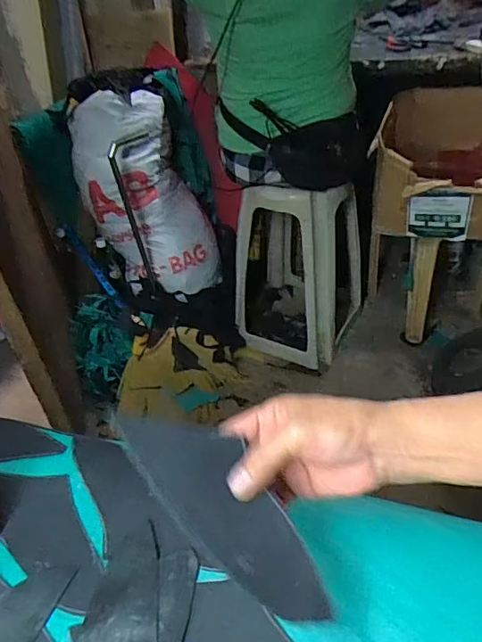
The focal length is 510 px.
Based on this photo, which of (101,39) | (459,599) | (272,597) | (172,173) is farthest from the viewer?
(101,39)

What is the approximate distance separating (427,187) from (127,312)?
3.260ft

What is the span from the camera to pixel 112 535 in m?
0.44

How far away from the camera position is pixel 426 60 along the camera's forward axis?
1.37 meters

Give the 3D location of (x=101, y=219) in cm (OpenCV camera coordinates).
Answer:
(-47.7, -34.6, 175.3)

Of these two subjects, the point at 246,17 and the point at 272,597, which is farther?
the point at 246,17

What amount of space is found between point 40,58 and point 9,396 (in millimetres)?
1155

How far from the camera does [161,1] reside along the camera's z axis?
6.419 ft

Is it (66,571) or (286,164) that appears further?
(286,164)

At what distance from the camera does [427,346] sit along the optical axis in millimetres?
1601

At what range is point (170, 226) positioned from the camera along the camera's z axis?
5.743 feet

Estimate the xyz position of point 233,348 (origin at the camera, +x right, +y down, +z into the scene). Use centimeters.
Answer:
(-2.4, 8.7, 163.7)

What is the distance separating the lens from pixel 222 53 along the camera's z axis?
1222 mm

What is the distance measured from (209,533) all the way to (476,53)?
1.43m

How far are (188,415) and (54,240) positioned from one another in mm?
796

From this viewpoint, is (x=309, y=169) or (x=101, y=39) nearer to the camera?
(x=309, y=169)

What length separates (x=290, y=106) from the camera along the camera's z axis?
46.77 inches

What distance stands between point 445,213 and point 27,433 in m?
1.05

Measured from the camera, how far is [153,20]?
2.00 meters

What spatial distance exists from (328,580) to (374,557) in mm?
42

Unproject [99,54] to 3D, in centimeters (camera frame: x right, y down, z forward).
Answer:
(-55.9, -105.3, 203.0)

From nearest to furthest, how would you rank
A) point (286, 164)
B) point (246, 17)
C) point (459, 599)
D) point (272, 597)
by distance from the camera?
point (272, 597) → point (459, 599) → point (246, 17) → point (286, 164)

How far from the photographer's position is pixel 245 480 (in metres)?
0.34
